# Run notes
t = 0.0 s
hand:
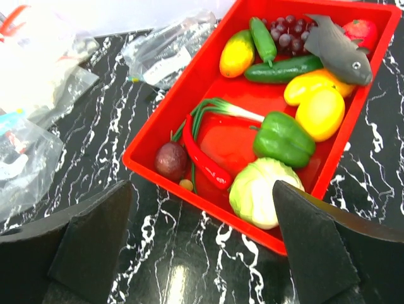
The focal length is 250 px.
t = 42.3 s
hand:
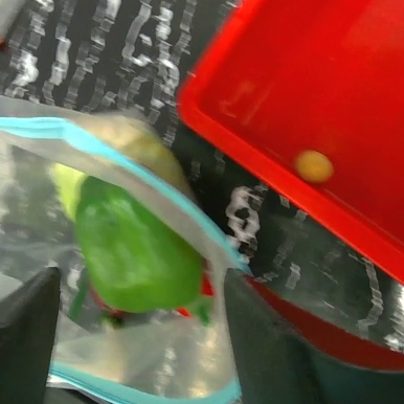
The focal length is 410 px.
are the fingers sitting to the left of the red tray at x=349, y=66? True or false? true
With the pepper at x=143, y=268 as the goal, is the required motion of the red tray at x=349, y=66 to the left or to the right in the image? left
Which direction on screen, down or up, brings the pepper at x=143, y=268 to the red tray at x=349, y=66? up
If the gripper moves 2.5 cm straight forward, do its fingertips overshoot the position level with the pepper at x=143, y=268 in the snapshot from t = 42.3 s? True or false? false
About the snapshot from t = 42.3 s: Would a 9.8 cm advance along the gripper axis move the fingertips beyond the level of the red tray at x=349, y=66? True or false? false
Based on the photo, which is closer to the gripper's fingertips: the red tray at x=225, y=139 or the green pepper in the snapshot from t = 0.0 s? the green pepper
